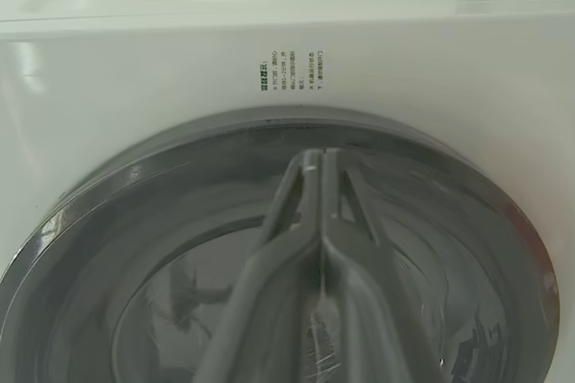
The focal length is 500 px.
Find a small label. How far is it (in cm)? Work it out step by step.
Location: (290, 70)
Endpoints: (257, 70), (325, 70)
Span in pixels = 325 - 257 = 68 px
Physical span ≈ 4.8 cm
Distance from the camera = focal length * physical span / span in pixels = 500 * 4.8 / 68 = 35.3 cm
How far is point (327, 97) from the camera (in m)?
0.37
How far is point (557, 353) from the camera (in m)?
0.52
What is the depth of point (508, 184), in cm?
42.6
